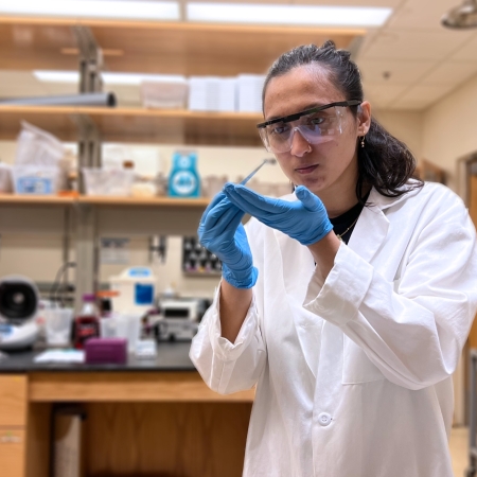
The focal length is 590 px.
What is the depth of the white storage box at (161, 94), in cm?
253.7
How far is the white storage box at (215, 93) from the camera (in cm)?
253.7
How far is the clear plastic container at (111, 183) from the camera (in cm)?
256.7
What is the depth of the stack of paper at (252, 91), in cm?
254.9
